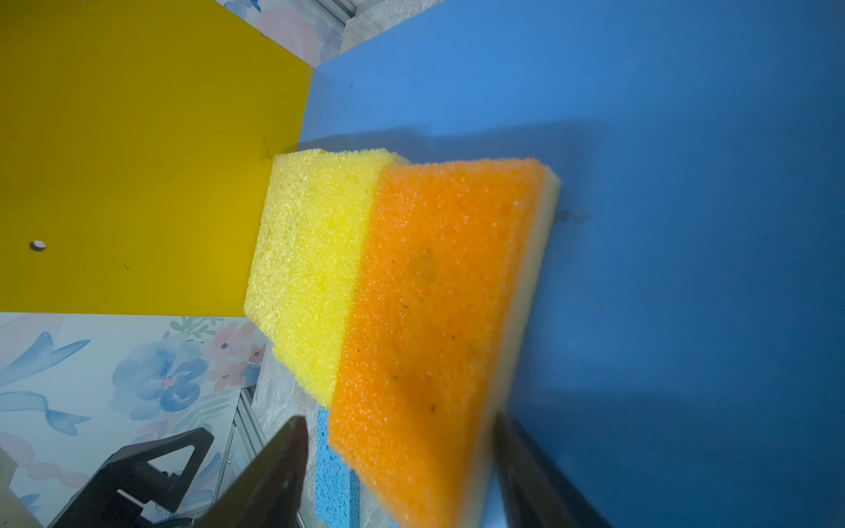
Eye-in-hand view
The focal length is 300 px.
EE-frame vertical error the flat orange foam sponge at (435, 297) (m; use signs: + is up)	0.03
the flat orange foam sponge at (435, 297) lateral side relative to the gripper	right
TCP approach offset of the flat orange foam sponge at (435, 297) (m)	0.02
